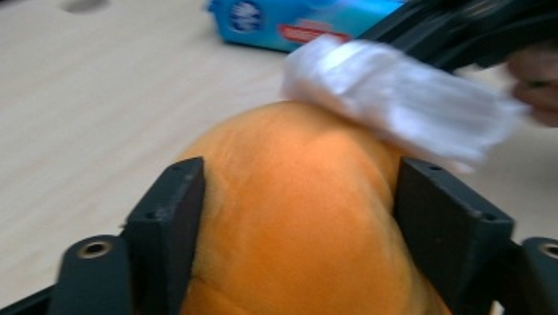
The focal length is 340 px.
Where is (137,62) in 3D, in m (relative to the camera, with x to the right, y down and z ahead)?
(-0.129, -0.087, 0.310)

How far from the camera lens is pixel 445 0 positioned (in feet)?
0.403

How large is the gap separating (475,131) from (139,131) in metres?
0.216

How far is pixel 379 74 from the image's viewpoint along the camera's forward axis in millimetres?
95

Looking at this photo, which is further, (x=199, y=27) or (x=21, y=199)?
(x=199, y=27)

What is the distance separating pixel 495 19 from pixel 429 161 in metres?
0.051

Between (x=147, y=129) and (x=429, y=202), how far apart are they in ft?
0.702

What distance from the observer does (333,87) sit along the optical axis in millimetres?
98

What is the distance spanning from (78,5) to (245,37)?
9.20 inches

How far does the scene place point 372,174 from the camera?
0.293 ft

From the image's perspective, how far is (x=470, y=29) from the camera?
0.346 feet

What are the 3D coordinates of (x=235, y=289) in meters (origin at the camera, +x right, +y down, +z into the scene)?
(-0.010, 0.031, 0.079)

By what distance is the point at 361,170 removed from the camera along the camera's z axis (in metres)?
0.088

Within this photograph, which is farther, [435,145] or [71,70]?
[71,70]

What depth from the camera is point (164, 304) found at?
0.069m

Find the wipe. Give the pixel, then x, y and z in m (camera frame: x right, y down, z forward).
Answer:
(401,101), at (0.034, -0.016, 0.097)

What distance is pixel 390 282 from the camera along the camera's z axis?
0.081 meters

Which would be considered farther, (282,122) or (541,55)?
(541,55)
